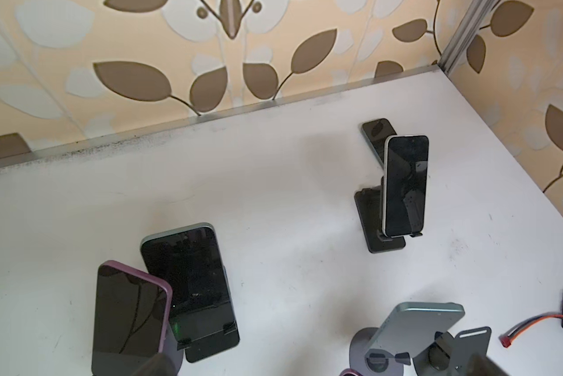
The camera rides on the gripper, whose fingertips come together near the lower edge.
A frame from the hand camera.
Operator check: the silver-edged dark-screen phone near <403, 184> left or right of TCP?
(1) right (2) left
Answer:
(1) right
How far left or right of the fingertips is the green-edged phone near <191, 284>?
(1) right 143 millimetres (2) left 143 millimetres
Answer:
(2) left 143 millimetres
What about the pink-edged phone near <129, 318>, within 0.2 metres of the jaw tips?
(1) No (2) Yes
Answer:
(1) No
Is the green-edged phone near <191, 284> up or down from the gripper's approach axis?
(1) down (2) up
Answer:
(1) down
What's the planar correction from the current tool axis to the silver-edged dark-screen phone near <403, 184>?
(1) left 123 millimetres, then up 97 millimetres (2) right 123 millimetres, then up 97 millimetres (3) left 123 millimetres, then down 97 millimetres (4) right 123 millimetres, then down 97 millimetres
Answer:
(4) right 123 millimetres, then down 97 millimetres
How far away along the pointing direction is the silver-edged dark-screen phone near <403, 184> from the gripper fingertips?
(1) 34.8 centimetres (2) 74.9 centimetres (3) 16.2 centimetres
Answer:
(1) 34.8 centimetres
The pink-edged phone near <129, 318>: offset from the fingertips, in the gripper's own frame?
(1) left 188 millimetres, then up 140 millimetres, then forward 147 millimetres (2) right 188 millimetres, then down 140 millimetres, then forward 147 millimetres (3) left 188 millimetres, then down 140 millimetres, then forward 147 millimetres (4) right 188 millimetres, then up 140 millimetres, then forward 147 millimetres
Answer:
(3) left 188 millimetres, then down 140 millimetres, then forward 147 millimetres
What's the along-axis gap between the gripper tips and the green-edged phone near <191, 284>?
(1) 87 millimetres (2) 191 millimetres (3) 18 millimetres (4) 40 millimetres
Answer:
(2) 191 millimetres
